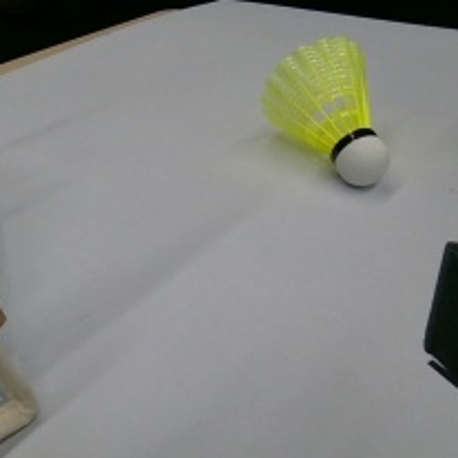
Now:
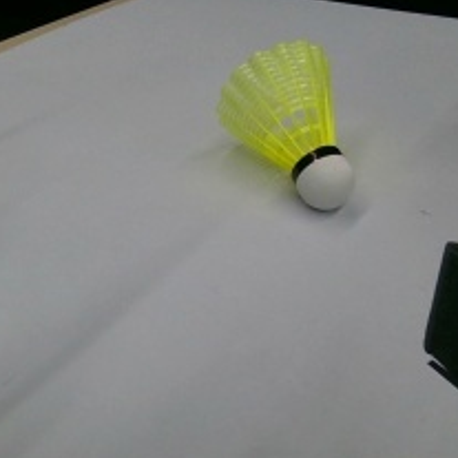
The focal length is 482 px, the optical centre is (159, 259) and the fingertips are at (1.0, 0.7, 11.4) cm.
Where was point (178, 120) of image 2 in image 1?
[221, 113]
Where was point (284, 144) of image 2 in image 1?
[324, 128]
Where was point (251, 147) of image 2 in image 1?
[291, 134]
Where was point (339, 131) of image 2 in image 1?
[375, 117]
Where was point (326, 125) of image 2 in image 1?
[363, 110]
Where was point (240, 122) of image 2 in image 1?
[283, 110]
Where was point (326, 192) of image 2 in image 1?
[363, 170]
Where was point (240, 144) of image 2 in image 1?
[280, 133]
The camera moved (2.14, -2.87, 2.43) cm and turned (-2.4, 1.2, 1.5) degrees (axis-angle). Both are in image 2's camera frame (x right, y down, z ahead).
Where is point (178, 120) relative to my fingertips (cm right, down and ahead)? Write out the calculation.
Match in image 1: (221, 113)
Lens distortion: small
Corrected for the turn = (221, 113) rotated by (2.4, -1.2, -1.5) degrees = (207, 90)
Disparity in y = 90 - 120 = -30 px
Pixels from centre = 90 - 259 = -169 px
Depth = (focal length * move down - pixels from centre * move ahead) / disparity = (482 * (-2.87) - (-169) * 2.43) / (-30) = (-1383.34 - (-410.67)) / (-30) = -972.67 / (-30) = 32.4 cm
Right of the camera = (x - centre x) * depth / focal length = (178 - 159) * 32.4 / 482 = 1.3 cm
Down from the camera = (y - centre y) * depth / focal length = (120 - 259) * 32.4 / 482 = -9.3 cm
Offset = (right, down, depth) - fingertips = (1.3, -9.3, 32.4) - (1.0, 0.7, 11.4) = (0.3, -10.0, 21.0) cm
Between the fingers? no
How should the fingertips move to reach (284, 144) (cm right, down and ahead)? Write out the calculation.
Match in image 1: (324, 128)
Lens distortion: small
Corrected for the turn = (324, 128) rotated by (2.4, -1.2, -1.5) degrees = (311, 103)
Disparity in y = 103 - 144 = -41 px
Pixels from centre = 103 - 259 = -156 px
Depth = (focal length * move down - pixels from centre * move ahead) / disparity = (482 * (-2.87) - (-156) * 2.43) / (-41) = (-1383.34 - (-379.08)) / (-41) = -1004.26 / (-41) = 24.5 cm
Right of the camera = (x - centre x) * depth / focal length = (284 - 159) * 24.5 / 482 = 6.4 cm
Down from the camera = (y - centre y) * depth / focal length = (144 - 259) * 24.5 / 482 = -5.8 cm
Offset = (right, down, depth) - fingertips = (6.4, -5.8, 24.5) - (1.0, 0.7, 11.4) = (5.4, -6.5, 13.1) cm
Between the fingers? no
